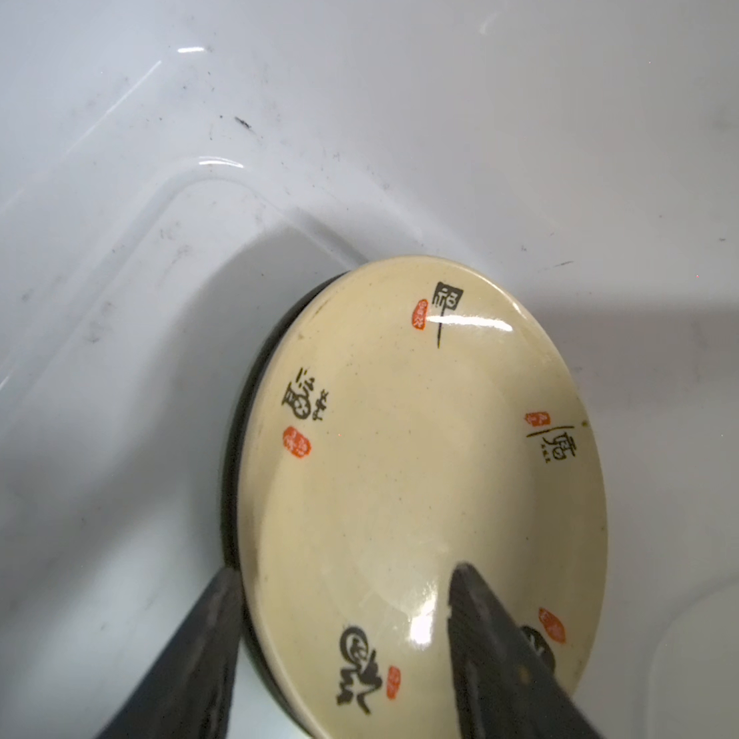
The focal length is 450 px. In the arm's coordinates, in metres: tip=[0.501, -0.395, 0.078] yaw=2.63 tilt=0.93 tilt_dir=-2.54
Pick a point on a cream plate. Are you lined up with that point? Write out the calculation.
Cream plate: at (421, 466)
Where the gripper would land if it went straight down: (279, 571)
Offset right in the image ≈ 0.059 m
Offset up in the image ≈ 0.027 m
Image right, in the arm's axes = (cos(yaw), sin(yaw)) = (cos(2.63), sin(2.63)) = (-0.872, 0.490)
Image up, in the arm's axes = (-sin(yaw), cos(yaw)) = (-0.490, -0.872)
Move = offset right × image right + offset up × image up = 0.059 × (-0.872, 0.490) + 0.027 × (-0.490, -0.872) = (-0.065, 0.005) m
Target = tip + move = (0.501, -0.395) + (-0.065, 0.005) = (0.436, -0.390) m
Length of the move = √((-0.065)² + 0.005²) = 0.065 m
Lined up (within 0.02 m)? 0.065 ≥ 0.02, so no
